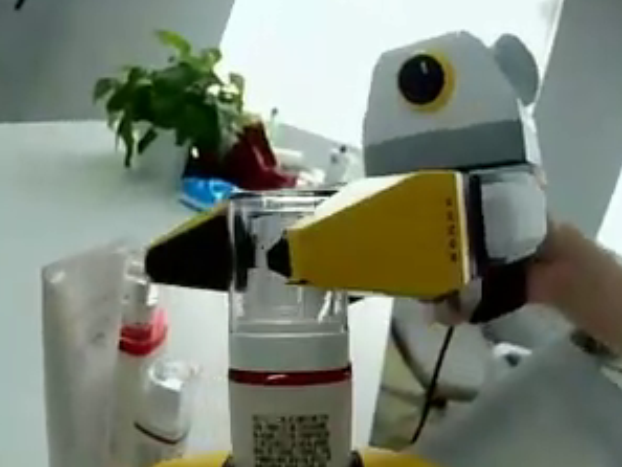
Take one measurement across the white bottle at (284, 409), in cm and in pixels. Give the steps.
Real size ≈ 2.6 cm
Endpoints: (231, 409), (350, 409)
Apparent size = 350 - 231 = 119 px
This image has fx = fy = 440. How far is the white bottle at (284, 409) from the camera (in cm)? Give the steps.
Depth = focal length × real size / apparent size = 440 × 2.6 / 119 = 9.6 cm
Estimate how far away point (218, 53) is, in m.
1.05
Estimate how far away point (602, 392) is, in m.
0.24
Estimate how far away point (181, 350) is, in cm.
44.2
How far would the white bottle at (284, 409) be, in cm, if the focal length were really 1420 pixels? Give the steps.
Depth = focal length × real size / apparent size = 1420 × 2.6 / 119 = 31.0 cm
